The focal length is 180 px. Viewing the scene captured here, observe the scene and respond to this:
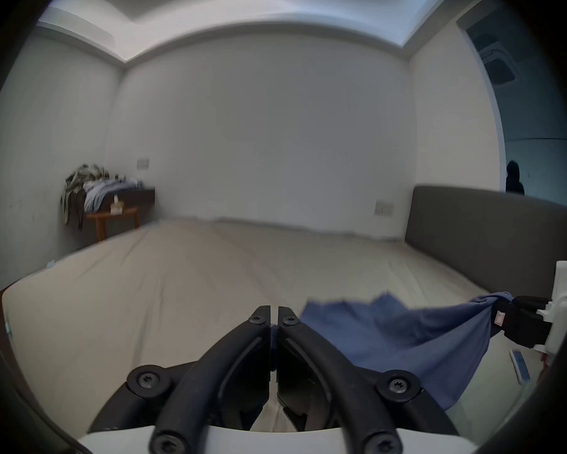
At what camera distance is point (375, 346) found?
0.315m

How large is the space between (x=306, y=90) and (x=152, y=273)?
1536mm

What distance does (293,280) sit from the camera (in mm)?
602

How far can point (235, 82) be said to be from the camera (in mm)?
1137

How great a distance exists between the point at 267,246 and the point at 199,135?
1.101 metres

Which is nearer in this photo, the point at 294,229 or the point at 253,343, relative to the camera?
the point at 253,343

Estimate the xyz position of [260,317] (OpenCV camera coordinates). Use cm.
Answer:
(-1.2, 5.0, 9.0)

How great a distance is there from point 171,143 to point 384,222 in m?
1.948

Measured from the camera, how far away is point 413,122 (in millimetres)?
1134

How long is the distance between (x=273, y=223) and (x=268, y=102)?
97.5 cm

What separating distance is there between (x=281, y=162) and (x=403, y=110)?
3.965ft

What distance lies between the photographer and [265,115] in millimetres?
1205

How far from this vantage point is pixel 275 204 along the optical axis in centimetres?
136.0

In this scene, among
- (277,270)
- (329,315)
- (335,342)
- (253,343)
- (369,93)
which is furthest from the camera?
(369,93)

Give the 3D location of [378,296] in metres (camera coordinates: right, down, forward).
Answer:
(0.324, 0.235, 0.526)

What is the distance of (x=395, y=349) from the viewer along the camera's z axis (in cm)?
29.7

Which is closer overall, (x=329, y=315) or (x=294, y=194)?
(x=329, y=315)

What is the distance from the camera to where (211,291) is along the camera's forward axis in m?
0.482

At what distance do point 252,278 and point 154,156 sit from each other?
5.040 ft

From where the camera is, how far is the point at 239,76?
112.4 centimetres

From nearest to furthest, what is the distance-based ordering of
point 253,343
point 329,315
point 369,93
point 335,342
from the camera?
point 253,343 < point 335,342 < point 329,315 < point 369,93

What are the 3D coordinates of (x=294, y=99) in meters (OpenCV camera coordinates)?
(0.097, -0.990, 1.167)

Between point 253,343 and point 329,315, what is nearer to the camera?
point 253,343
